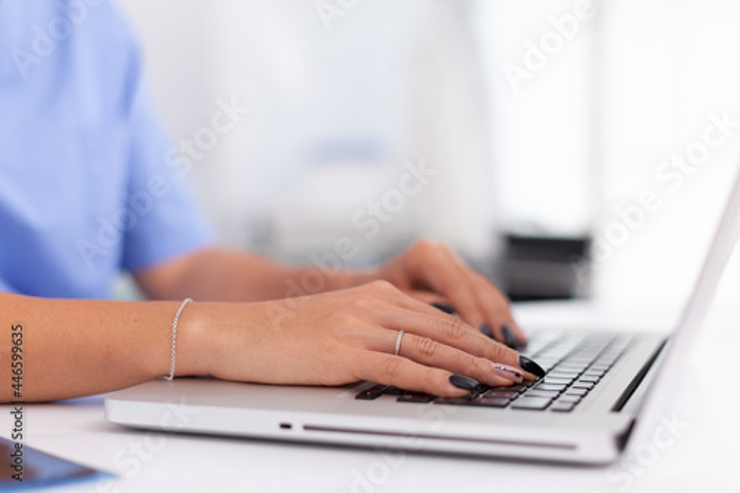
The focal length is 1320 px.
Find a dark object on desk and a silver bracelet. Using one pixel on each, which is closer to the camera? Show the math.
Dark object on desk: at (546, 267), depth ≈ 175.9 cm
Silver bracelet: at (175, 336), depth ≈ 66.8 cm
Comparison: 66.8 < 175.9
Closer: silver bracelet
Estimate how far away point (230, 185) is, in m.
2.305
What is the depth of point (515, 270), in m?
1.801
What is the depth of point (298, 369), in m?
0.650
